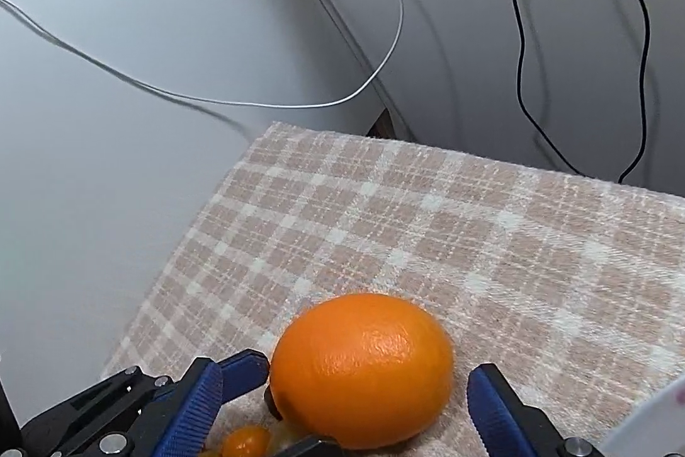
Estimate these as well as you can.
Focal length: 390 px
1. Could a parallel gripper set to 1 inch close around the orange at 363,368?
no
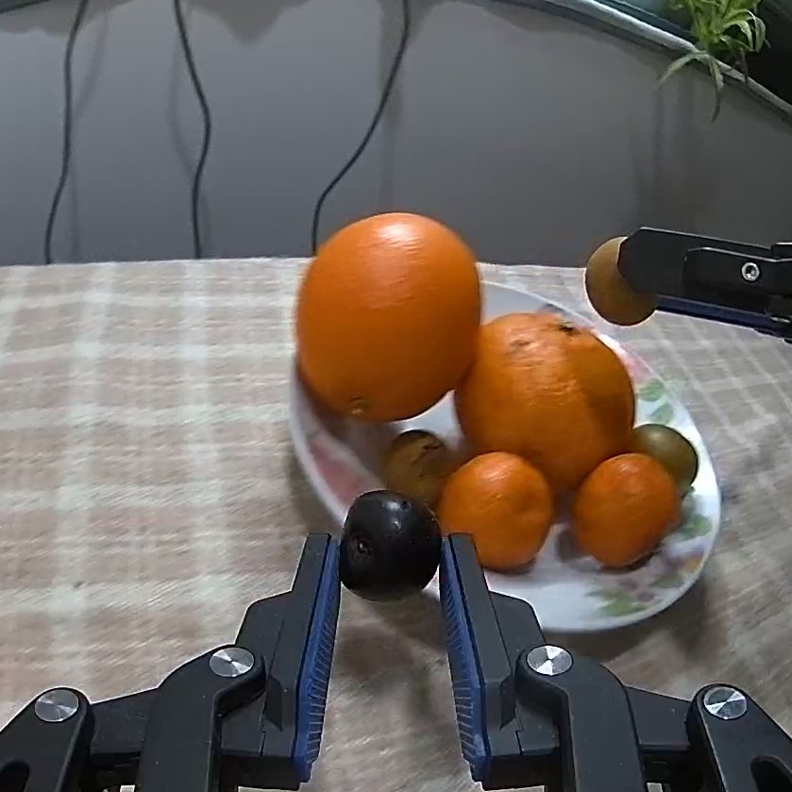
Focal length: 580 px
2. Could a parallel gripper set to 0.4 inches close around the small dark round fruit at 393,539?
no
